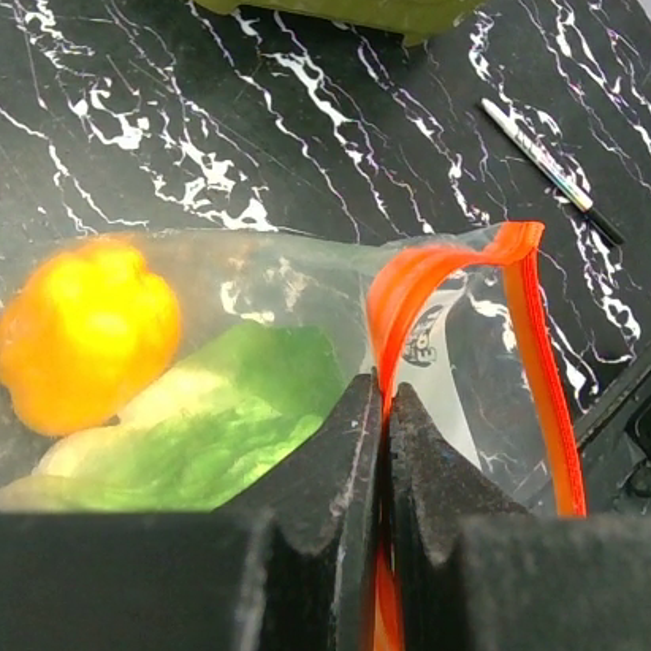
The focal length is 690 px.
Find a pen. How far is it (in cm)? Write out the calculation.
Position in the image: (532, 149)
Opposite edges: (484, 98), (623, 243)
Apparent span = sqrt((623 - 484)**2 + (243 - 98)**2) = 201 px
Real span ~ 16.4 cm
Depth = focal length * real span / apparent span = 690 * 16.4 / 201 = 56.3 cm
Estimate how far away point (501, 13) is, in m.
0.572
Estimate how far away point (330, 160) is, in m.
0.452
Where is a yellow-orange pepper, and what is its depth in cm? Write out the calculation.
Position in the image: (86, 338)
Opposite edges: (11, 396), (153, 274)
Apparent span = sqrt((153 - 11)**2 + (396 - 274)**2) = 187 px
Real span ~ 7.8 cm
Depth = focal length * real span / apparent span = 690 * 7.8 / 187 = 28.8 cm
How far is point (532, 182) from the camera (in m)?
0.537
